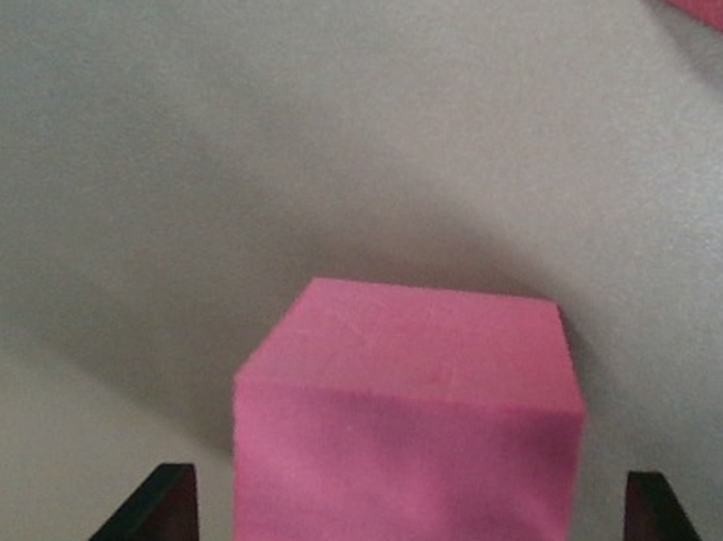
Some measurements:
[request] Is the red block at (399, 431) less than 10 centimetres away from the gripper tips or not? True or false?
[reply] True.
